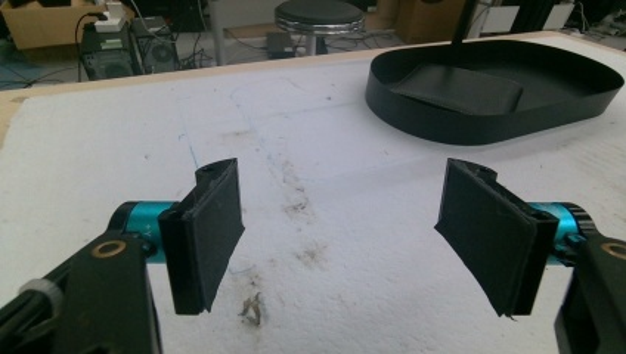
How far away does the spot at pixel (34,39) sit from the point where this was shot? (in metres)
That's 1.713 metres.
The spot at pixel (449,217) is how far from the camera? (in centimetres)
The depth is 11.1 centimetres.
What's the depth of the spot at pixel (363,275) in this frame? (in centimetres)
Maybe 17.6 centimetres.
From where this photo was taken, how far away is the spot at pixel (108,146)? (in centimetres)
About 25.2 centimetres from the camera.
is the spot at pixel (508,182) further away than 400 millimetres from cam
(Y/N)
N
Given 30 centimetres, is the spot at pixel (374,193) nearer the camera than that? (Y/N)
Y
